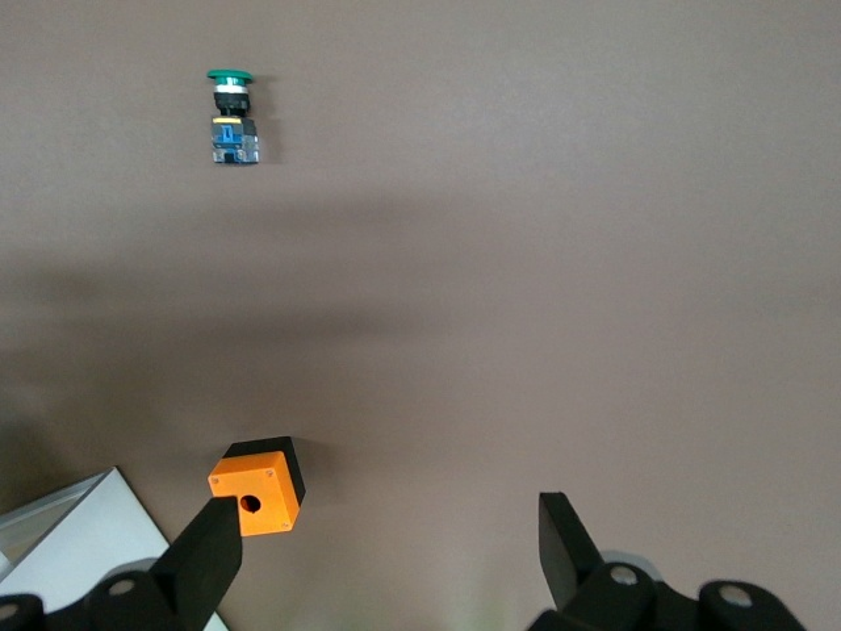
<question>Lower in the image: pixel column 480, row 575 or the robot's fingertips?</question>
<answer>pixel column 480, row 575</answer>
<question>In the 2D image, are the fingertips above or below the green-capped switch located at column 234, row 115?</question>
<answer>below</answer>
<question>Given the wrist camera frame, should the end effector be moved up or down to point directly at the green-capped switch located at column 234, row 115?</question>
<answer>up</answer>
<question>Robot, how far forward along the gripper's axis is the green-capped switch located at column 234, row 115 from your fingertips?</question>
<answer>13 inches</answer>
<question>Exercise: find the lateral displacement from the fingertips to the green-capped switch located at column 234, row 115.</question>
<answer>6 inches to the left</answer>
